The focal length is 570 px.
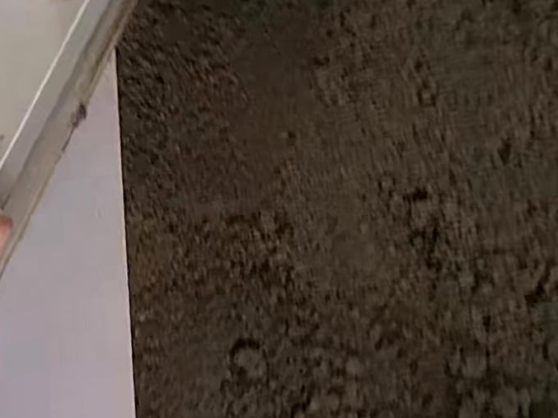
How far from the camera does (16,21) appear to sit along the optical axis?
58.1 cm

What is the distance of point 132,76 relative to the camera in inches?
22.45

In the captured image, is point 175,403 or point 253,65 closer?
point 175,403

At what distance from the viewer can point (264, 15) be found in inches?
23.89

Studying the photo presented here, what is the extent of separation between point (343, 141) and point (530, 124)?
0.186m

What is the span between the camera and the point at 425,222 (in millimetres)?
581

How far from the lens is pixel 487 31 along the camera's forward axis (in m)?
0.635

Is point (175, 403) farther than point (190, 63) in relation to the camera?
No

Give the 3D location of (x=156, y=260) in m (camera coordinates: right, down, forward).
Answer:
(-0.120, 0.048, 0.535)

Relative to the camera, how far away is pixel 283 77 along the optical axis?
59.7 cm

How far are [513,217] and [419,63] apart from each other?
0.589ft

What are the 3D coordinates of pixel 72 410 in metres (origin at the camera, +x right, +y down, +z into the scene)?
(-0.186, 0.178, 0.492)

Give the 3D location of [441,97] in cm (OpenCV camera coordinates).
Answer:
(16.0, -11.5, 60.9)

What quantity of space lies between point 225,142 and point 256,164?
3.9 centimetres

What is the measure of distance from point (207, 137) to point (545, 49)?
1.191ft

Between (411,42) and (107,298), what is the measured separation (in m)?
0.408

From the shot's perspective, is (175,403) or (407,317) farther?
(407,317)

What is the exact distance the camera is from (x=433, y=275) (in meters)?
0.572

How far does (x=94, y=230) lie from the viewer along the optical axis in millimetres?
540

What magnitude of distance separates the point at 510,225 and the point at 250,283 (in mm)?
256

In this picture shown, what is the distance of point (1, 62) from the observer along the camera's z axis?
1.885 feet
